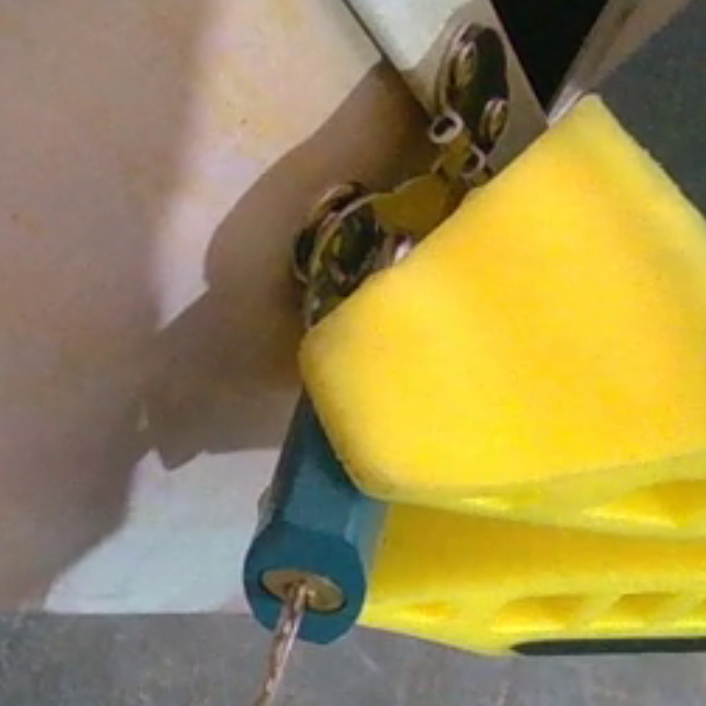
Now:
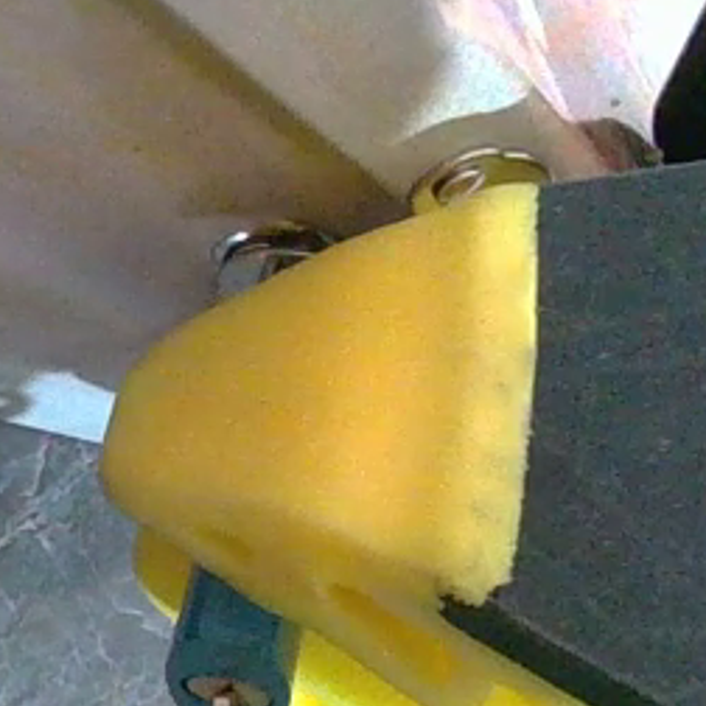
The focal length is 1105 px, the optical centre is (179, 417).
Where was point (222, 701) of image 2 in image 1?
on the gripper
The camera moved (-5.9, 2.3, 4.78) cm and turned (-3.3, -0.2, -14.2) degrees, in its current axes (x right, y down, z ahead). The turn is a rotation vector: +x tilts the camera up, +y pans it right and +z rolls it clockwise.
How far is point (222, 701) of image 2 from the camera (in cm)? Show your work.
Match in image 1: it moves with the camera, so can't triangulate
Depth by eye: about 9.6 cm
